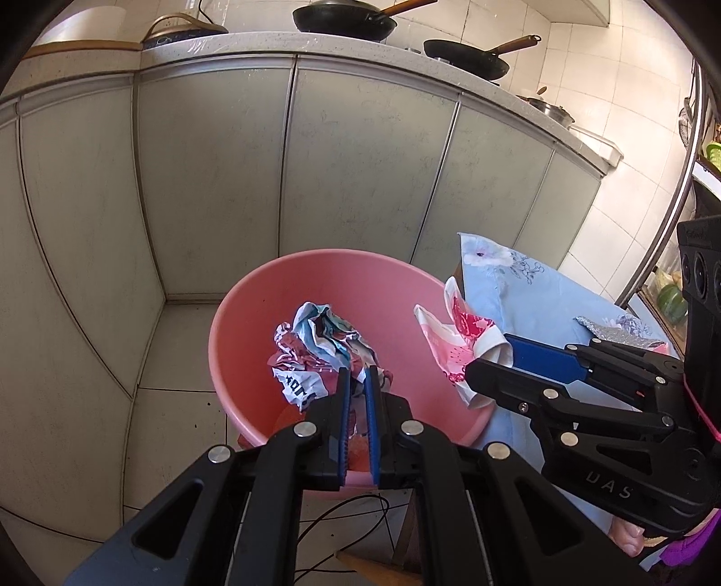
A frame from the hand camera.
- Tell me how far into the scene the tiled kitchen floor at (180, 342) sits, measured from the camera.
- Roughly 0.671 m from the viewpoint.
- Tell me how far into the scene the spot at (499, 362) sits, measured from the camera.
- Roughly 0.140 m from the viewpoint.
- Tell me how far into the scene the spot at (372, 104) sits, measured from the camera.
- Roughly 0.502 m from the viewpoint.
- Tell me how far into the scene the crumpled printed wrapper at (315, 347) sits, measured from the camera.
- Roughly 0.127 m from the viewpoint.
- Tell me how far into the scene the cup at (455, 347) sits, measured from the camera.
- Roughly 0.156 m from the viewpoint.
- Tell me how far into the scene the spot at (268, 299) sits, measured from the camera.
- Roughly 0.253 m from the viewpoint.
